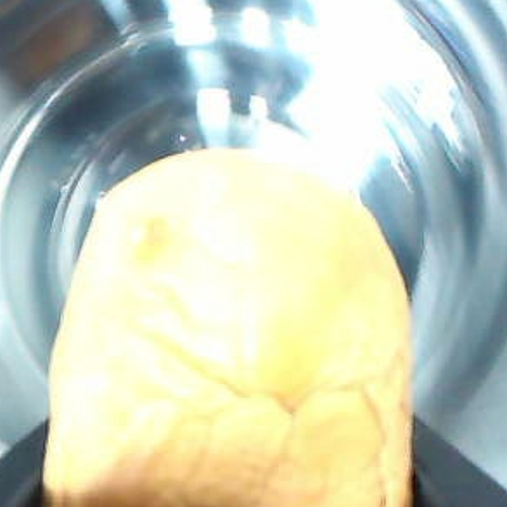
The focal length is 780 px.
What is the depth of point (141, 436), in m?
0.090
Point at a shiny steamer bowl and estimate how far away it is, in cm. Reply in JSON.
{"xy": [194, 90], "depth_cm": 32.1}
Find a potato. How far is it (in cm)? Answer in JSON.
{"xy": [227, 421], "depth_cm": 8.8}
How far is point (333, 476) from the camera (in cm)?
9.0
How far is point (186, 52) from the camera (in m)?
0.311
